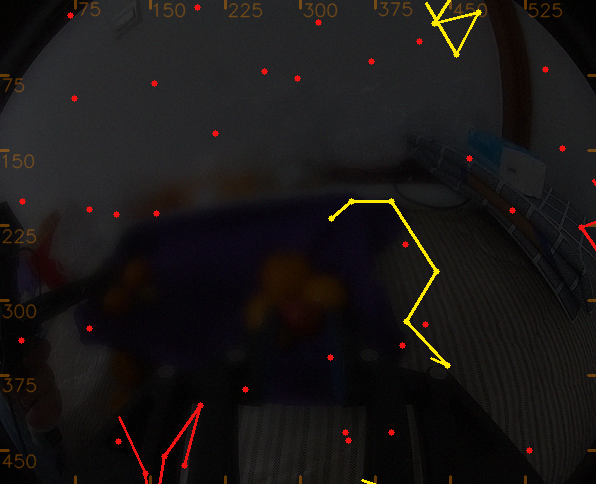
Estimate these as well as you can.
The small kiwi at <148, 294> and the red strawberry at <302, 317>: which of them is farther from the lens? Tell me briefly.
The small kiwi is further.
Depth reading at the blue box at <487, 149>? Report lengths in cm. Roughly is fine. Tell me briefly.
It's roughly 23 centimeters from the lens.
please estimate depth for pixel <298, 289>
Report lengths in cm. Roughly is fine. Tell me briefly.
Somewhere near 17 centimeters.
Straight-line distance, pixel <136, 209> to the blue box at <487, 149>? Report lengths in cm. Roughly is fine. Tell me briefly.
Around 60 centimeters, point to point.
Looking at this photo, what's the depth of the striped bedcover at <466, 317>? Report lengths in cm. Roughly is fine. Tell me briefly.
15 centimeters from the camera.
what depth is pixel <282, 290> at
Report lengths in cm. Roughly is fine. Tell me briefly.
17 centimeters, roughly.
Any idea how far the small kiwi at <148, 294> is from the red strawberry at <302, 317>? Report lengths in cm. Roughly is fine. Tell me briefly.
approx 20 centimeters
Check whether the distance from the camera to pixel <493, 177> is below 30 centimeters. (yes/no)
yes
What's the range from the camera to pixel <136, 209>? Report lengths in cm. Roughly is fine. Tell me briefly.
Depth: 34 centimeters.
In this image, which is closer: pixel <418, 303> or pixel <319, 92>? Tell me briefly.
That would be pixel <418, 303>.
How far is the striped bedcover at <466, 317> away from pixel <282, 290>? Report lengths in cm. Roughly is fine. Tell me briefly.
Around 15 centimeters, point to point.
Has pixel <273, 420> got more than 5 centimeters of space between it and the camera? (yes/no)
yes
